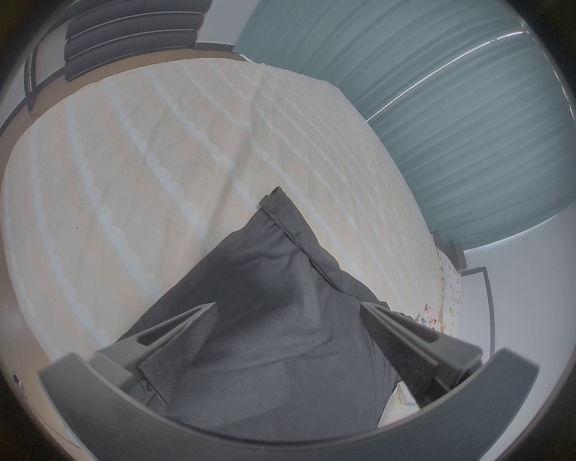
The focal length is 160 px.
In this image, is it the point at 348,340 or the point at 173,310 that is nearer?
the point at 173,310

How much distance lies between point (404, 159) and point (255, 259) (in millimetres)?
1531

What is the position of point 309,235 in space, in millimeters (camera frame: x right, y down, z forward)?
(30, 7, 207)

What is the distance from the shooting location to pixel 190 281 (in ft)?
0.410

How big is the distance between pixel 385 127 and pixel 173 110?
1.458 meters

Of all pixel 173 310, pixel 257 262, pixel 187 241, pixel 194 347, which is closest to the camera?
pixel 194 347

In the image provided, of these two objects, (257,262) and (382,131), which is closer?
(257,262)

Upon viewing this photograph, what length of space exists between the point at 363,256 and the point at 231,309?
26.9cm

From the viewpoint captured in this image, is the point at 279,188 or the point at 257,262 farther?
the point at 279,188

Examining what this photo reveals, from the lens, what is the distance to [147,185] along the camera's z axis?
12.8 centimetres

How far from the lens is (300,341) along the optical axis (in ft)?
0.530

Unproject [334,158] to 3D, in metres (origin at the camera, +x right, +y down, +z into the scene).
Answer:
(0.117, -0.176, 0.355)

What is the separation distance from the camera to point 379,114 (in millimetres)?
964

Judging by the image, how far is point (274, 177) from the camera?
0.745 feet

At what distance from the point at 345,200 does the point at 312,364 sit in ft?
0.987

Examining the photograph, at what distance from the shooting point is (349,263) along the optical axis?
0.876 ft

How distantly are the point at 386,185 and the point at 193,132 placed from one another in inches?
25.41

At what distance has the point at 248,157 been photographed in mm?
211

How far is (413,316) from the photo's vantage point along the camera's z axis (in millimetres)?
402

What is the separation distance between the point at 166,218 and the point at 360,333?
13.00 inches

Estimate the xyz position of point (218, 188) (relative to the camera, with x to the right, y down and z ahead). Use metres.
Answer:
(-0.082, -0.050, 0.173)

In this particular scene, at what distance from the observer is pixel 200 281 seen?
0.130 metres

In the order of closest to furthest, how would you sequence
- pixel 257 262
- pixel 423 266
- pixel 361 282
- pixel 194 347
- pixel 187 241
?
1. pixel 194 347
2. pixel 187 241
3. pixel 257 262
4. pixel 361 282
5. pixel 423 266
